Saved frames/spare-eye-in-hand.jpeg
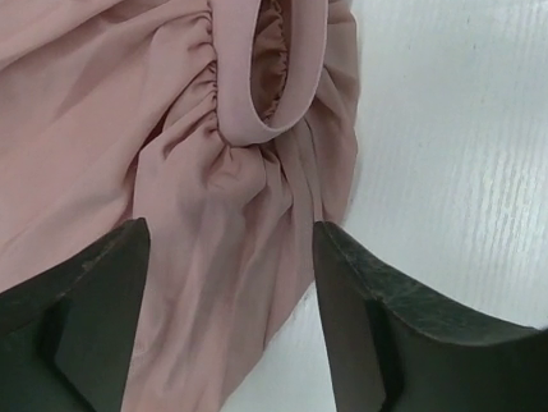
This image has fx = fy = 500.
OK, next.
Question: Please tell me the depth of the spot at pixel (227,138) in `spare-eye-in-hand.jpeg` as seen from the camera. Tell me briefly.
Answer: The spot at pixel (227,138) in `spare-eye-in-hand.jpeg` sits about 20.3 cm away.

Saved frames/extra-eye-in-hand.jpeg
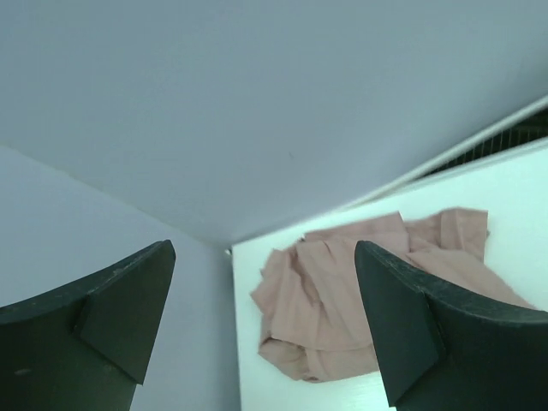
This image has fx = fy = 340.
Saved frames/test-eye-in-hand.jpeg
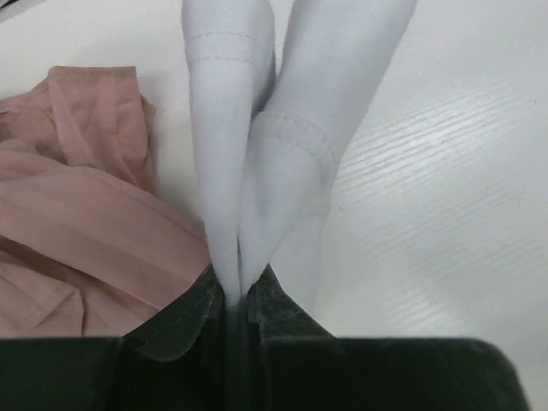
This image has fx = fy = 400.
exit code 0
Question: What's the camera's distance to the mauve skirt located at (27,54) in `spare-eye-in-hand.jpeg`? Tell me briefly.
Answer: The depth is 20.6 cm.

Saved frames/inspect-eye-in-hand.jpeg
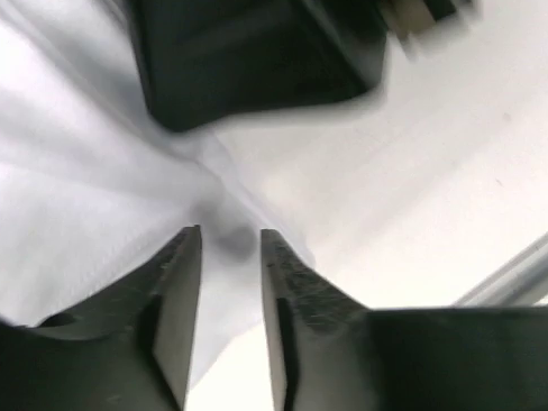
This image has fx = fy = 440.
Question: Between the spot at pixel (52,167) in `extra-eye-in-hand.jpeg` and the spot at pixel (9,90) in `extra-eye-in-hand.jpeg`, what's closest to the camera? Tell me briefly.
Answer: The nearer one is the spot at pixel (9,90) in `extra-eye-in-hand.jpeg`.

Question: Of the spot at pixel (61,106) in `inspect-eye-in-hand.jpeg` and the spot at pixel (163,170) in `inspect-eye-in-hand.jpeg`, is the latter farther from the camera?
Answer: Yes

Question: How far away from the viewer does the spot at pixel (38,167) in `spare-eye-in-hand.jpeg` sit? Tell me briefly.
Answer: Somewhere near 22.1 cm.

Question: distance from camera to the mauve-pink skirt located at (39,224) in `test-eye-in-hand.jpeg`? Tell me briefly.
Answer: 19.5 cm or so.

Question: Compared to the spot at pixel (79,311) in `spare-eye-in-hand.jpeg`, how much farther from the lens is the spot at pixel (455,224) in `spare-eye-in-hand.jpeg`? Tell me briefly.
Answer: Roughly 12.5 cm farther from the camera.

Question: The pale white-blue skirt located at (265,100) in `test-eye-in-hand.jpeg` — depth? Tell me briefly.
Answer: Its depth is about 13.6 cm.

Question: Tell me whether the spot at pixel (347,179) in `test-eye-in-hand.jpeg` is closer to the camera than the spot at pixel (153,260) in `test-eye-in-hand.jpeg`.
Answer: No

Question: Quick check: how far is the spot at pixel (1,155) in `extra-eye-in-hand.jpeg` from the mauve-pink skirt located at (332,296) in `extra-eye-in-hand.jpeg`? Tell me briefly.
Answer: Best guess: 36.7 cm.

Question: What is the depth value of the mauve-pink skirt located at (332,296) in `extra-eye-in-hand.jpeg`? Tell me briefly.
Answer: The depth is 37.8 cm.

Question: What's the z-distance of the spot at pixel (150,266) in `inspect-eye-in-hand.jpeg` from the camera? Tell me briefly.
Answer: Maybe 10.5 cm.

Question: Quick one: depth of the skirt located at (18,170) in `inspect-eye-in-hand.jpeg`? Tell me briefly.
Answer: Looks like 15.4 cm.

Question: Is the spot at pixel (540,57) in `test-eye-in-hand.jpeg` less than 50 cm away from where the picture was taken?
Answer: Yes

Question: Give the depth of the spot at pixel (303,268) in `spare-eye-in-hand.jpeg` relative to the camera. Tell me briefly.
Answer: Approximately 22.8 cm.

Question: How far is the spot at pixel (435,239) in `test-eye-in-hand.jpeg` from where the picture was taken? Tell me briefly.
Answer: About 27.2 cm.

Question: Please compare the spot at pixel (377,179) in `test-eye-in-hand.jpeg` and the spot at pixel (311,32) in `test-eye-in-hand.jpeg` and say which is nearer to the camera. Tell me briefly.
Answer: The spot at pixel (311,32) in `test-eye-in-hand.jpeg`.

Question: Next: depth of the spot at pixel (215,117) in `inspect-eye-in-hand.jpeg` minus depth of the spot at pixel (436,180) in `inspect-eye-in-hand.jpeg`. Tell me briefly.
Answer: Roughly -8.7 cm.

